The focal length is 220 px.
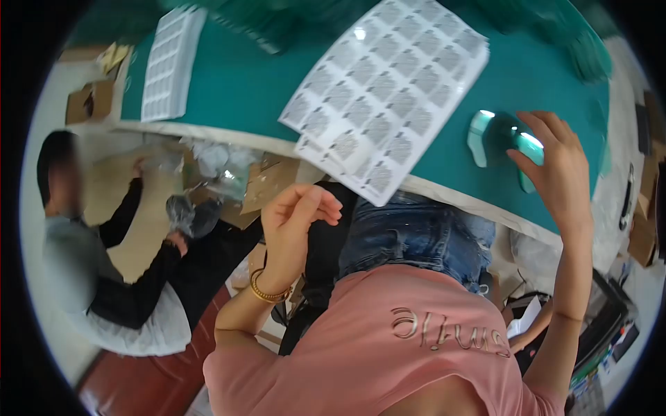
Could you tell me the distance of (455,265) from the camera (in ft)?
1.064

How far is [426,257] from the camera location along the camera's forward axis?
319mm

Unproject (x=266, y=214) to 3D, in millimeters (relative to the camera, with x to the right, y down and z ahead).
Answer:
(-84, 4, 215)

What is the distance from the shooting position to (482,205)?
10.23 inches

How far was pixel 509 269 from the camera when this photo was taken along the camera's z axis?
1.245m

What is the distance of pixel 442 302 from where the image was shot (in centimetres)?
18.7

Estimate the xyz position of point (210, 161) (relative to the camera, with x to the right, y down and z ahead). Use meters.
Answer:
(-0.539, -0.196, 0.710)

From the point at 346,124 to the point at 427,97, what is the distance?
10.0 centimetres

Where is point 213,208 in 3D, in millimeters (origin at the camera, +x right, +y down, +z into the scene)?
(-460, -7, 641)

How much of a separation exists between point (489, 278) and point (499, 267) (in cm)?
119.1

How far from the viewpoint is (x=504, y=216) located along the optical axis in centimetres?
25.7

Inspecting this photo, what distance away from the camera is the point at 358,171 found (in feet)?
0.835

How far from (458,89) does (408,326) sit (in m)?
0.264

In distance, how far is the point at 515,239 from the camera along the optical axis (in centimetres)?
84.8

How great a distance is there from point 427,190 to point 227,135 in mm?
315

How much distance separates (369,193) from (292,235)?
4.40 inches

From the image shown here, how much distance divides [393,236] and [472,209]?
0.139m

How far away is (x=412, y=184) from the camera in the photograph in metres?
0.270
